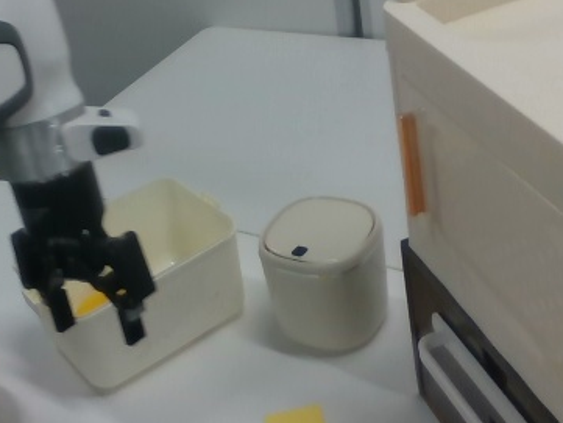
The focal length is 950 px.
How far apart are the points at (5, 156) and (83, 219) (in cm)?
8.4
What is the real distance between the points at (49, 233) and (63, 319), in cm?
12.8
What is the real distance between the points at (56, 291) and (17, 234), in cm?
6.6
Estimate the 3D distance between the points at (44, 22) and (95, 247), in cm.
19.3
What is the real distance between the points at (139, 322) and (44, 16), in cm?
27.5
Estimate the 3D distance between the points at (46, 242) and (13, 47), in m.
0.203
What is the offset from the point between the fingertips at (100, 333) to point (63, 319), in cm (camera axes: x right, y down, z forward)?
-3.7, -1.0, 2.3
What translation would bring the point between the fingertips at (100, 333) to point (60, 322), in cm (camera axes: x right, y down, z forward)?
-4.0, -0.8, 2.0
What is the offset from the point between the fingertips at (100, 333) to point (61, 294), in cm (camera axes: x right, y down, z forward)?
-3.9, -3.4, 2.0
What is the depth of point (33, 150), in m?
0.769
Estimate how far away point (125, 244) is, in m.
0.798
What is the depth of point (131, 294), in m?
0.801
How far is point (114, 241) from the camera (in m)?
0.795
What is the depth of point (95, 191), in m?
0.816
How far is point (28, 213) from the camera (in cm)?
80.2
